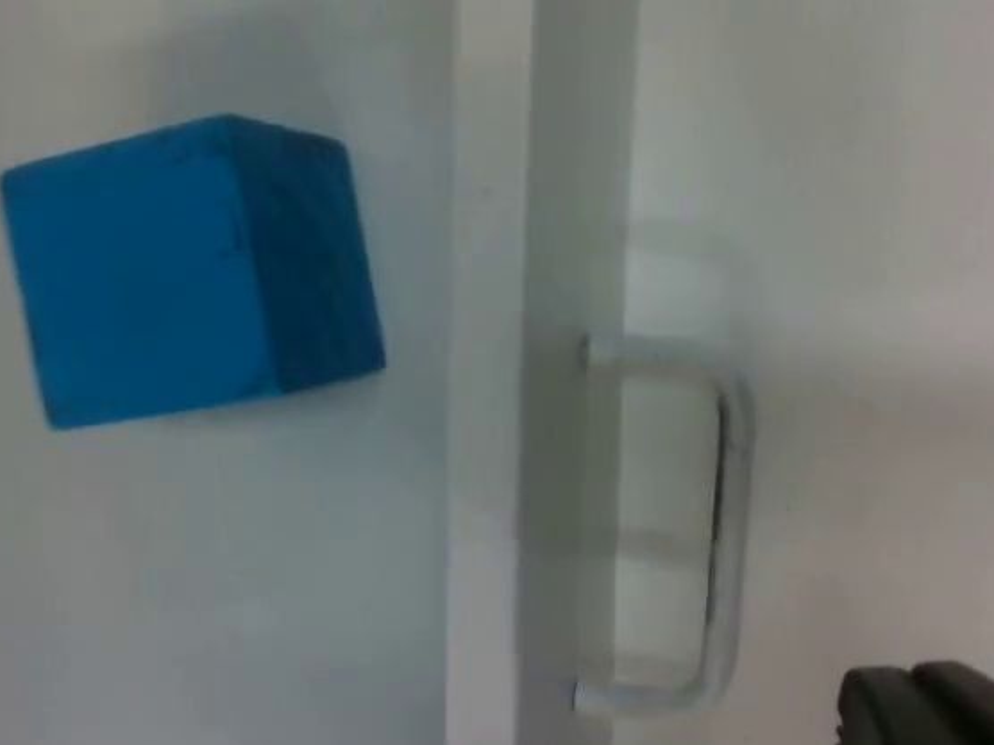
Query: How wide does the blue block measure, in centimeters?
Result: around 7.0 centimetres
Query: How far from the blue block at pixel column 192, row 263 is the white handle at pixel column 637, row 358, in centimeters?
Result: around 8.9 centimetres
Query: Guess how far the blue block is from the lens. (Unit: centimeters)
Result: around 20.2 centimetres
